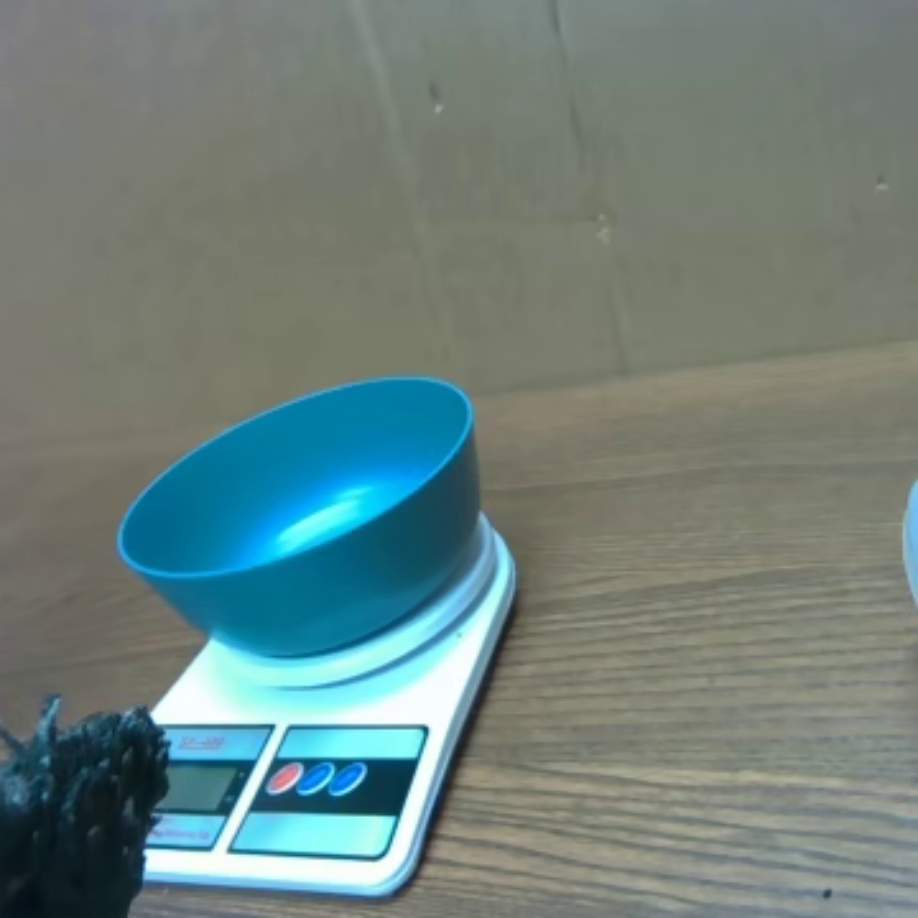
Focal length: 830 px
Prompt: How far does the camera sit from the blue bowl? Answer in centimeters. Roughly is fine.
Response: 46 cm

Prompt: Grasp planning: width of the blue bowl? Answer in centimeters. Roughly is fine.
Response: 14 cm

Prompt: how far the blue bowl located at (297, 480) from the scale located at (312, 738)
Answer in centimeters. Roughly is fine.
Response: 16 cm

